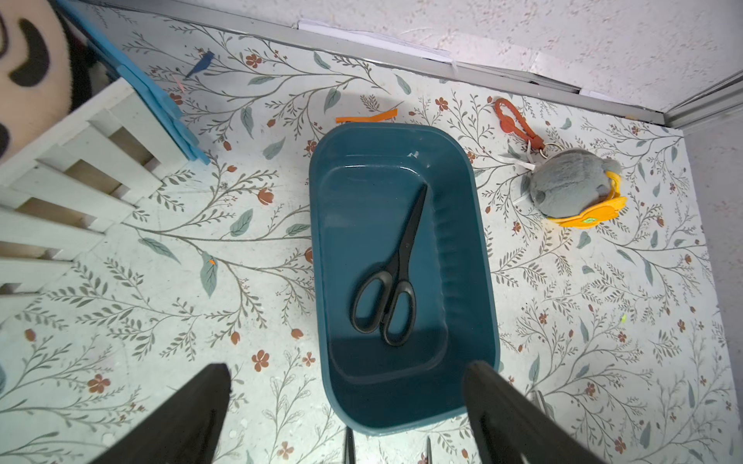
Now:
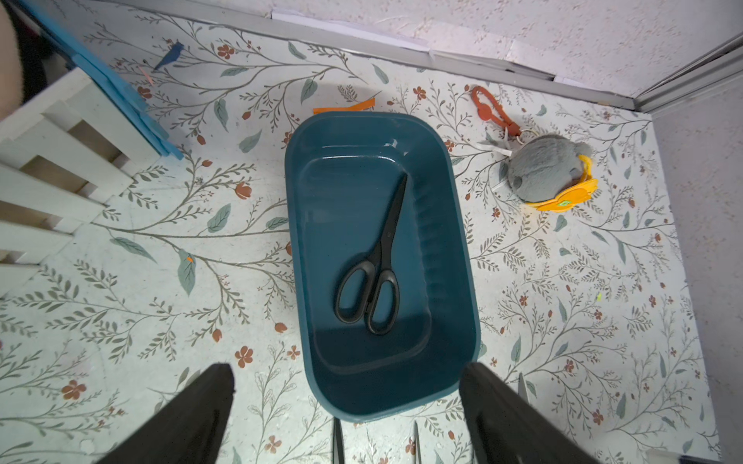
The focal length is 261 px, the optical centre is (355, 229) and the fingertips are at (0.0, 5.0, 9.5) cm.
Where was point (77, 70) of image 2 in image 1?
[121, 80]
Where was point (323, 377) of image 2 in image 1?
[339, 386]
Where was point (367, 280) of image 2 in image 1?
[384, 290]
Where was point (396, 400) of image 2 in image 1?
[410, 415]
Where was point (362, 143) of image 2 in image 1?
[384, 153]
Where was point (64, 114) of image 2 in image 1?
[106, 121]
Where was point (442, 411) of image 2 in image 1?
[456, 428]
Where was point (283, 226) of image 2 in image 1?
[303, 233]
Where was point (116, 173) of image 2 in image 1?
[147, 176]
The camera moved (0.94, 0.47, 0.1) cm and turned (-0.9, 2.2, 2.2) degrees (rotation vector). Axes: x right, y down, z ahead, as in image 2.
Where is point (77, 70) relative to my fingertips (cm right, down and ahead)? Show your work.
Same point in image 1: (121, 80)
Lens distortion: small, but non-square pixels can throw off triangulation
Depth ~ 15.5 cm
Right of the camera ~ -16.6 cm
Down from the camera ~ -9.0 cm
From the fingertips = (right, down, depth) - fingertips = (-16.6, -9.0, 15.5) - (0.0, 5.0, 9.5) = (-16.6, -14.0, 6.0) cm
Between the fingers? no
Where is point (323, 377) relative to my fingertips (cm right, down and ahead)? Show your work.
Same point in image 1: (339, 386)
Lens distortion: small, but non-square pixels can throw off triangulation
Depth ~ 24.6 cm
Right of the camera ~ -2.9 cm
Down from the camera ~ 13.1 cm
From the fingertips = (right, down, depth) - fingertips = (-2.9, 13.1, 24.6) - (0.0, 5.0, 9.5) = (-2.9, 8.1, 15.1) cm
Between the fingers? no
